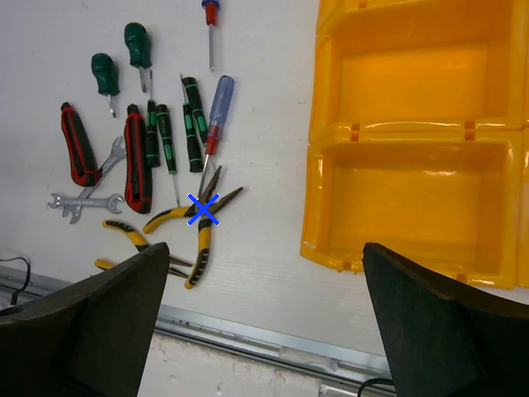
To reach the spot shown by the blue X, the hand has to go left.
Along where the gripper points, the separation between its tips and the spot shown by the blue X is 18.8 centimeters.
